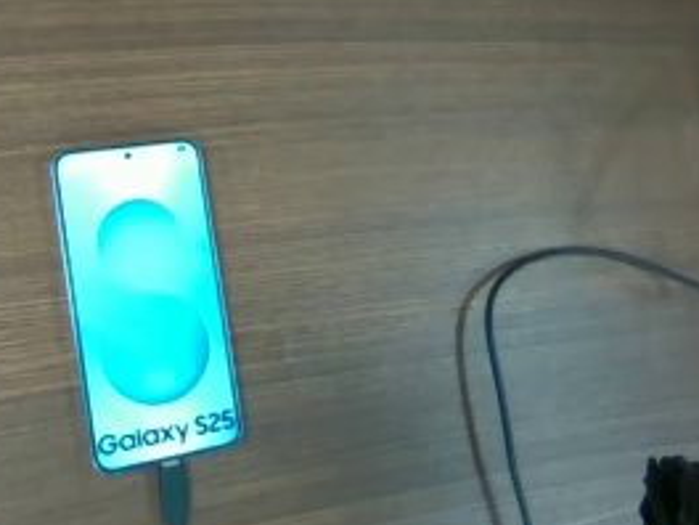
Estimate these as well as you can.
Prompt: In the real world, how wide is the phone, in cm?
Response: Just about 7.1 centimeters.

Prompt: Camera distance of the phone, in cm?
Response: Somewhere near 39.9 centimeters.

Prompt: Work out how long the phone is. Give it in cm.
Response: About 14.4 centimeters, I think.

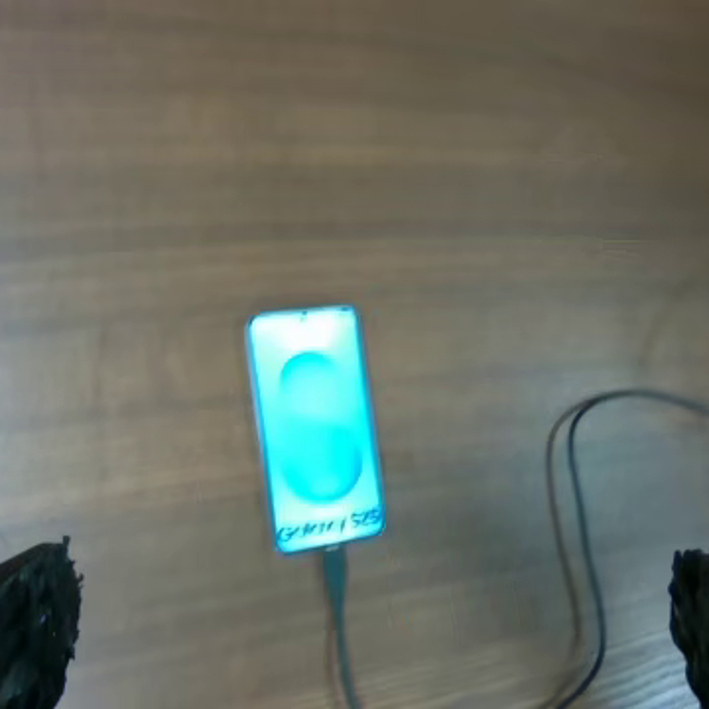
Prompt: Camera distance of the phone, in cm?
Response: Somewhere near 39.9 centimeters.

